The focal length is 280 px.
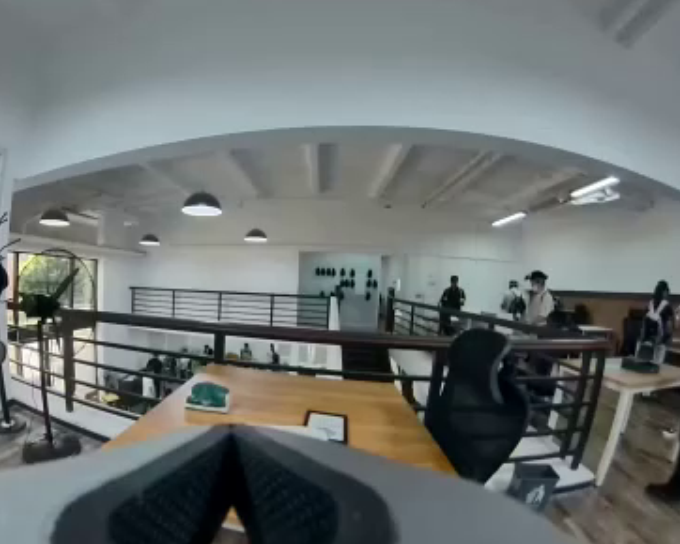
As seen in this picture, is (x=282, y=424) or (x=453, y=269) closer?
(x=282, y=424)

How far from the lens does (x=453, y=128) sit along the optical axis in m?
1.636

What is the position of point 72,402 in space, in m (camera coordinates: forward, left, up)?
(1.422, 2.017, -1.053)

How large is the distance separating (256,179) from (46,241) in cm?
463.7

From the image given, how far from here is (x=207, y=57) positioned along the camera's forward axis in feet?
5.139

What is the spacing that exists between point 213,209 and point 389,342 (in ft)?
8.656

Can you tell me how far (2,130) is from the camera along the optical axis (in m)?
1.138

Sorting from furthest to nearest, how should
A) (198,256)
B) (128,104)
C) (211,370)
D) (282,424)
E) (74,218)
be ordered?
(198,256) > (74,218) > (128,104) > (211,370) > (282,424)

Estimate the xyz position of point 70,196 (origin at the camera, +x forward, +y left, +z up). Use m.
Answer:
(3.897, 5.181, 1.704)

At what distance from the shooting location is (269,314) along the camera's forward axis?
7070 millimetres

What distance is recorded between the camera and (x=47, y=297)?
1092 millimetres

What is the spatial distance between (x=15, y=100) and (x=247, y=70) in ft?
7.213

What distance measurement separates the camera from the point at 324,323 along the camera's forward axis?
7204 mm

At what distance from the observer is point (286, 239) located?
23.129ft

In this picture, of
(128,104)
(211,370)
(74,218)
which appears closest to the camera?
(211,370)

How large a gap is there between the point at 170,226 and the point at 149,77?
603.1cm

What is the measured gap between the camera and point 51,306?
43.75 inches

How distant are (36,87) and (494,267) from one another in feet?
29.836

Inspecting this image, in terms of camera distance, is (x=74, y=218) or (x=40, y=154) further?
(x=74, y=218)

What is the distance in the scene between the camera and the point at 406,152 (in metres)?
4.806

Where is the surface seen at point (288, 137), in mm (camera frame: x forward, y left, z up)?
(1656, 275, 825)

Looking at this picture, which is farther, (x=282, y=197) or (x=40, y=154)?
(x=282, y=197)

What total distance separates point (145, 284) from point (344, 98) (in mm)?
7529
